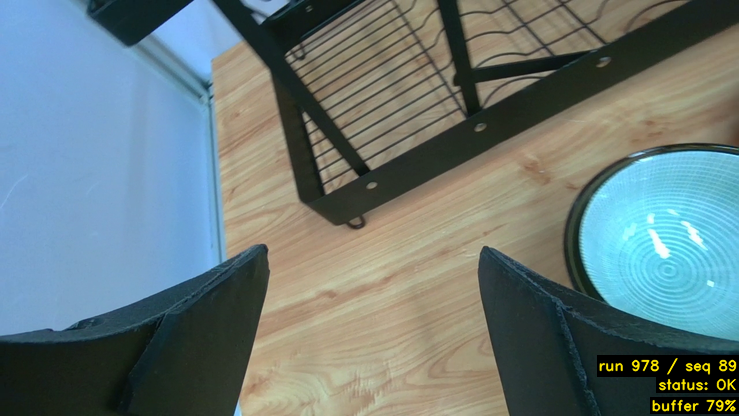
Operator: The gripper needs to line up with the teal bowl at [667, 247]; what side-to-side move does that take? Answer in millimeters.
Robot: right by 175
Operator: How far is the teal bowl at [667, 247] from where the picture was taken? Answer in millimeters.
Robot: 221
